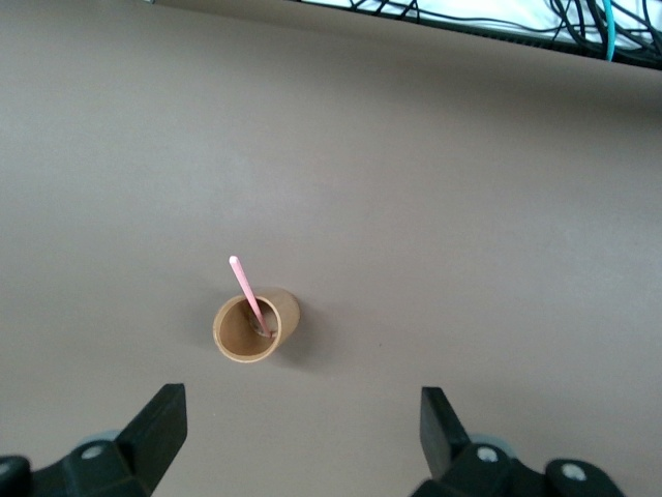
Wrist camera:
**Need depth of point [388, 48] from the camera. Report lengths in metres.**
0.575 m

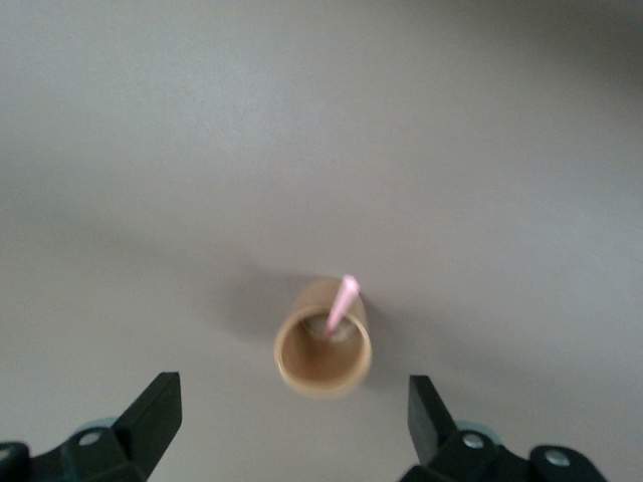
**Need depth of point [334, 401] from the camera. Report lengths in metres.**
0.465 m

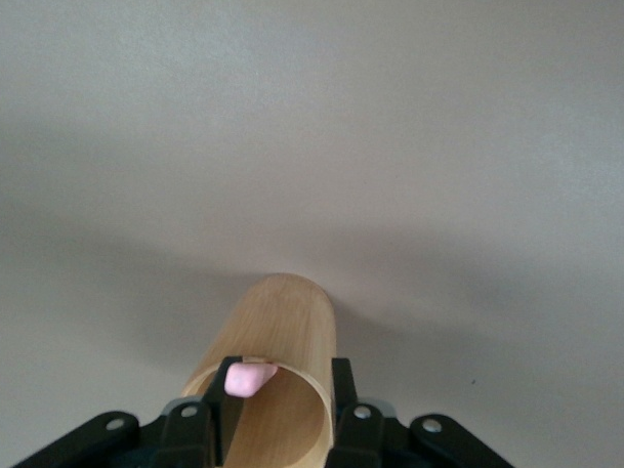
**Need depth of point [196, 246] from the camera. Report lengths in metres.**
0.305 m

